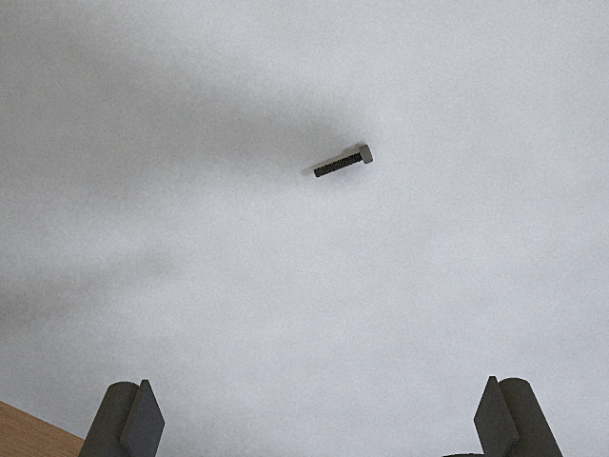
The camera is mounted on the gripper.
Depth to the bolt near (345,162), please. 0.178 m
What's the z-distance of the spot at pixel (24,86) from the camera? 0.167 m
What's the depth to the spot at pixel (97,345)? 0.266 m
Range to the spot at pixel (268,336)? 0.259 m
